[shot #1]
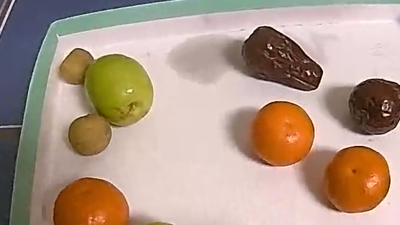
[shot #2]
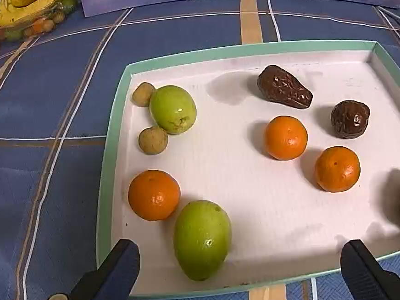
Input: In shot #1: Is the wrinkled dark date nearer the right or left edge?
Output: right
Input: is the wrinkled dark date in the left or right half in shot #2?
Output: right
